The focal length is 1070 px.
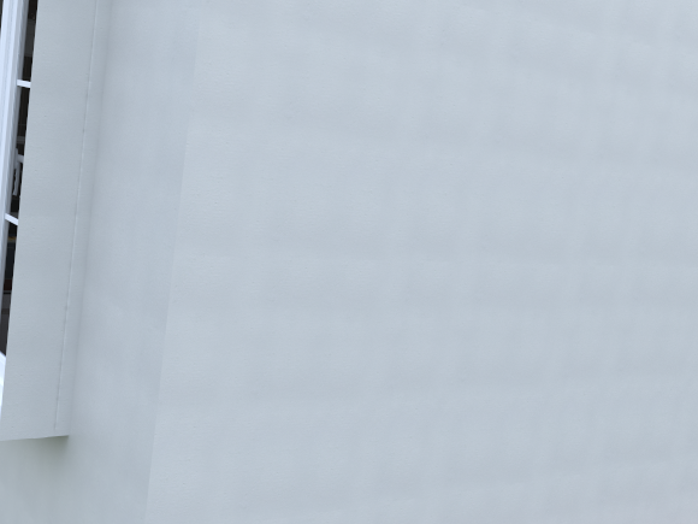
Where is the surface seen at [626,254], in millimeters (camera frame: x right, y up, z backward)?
(1200, 31, -4584)

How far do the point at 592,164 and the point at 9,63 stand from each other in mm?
2414

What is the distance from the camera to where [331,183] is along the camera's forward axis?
11.9ft

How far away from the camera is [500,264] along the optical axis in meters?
4.17

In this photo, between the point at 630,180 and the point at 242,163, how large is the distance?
1.88 meters

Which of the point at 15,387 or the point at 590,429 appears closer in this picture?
the point at 15,387

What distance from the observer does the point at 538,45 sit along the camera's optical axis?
4055 millimetres

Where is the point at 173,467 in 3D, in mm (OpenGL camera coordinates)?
(-571, -671, -3506)

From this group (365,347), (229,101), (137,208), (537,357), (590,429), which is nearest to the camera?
(229,101)

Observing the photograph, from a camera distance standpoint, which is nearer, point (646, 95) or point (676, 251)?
point (646, 95)

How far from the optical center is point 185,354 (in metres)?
3.45

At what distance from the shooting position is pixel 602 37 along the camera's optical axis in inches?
167

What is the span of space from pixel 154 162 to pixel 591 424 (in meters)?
2.32

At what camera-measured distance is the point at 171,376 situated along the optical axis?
3434mm

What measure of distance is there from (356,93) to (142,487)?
149cm

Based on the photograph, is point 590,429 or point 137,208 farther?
point 590,429

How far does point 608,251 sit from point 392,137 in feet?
4.21

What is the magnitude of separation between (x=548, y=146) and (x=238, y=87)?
4.61 ft

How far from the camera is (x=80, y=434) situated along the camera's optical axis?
3951mm

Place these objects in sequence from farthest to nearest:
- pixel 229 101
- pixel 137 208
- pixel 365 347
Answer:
1. pixel 365 347
2. pixel 137 208
3. pixel 229 101

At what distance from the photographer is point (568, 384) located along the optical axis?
4.53 meters

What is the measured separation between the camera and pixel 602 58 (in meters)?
4.26

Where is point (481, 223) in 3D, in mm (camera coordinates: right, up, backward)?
(509, 148, -4068)
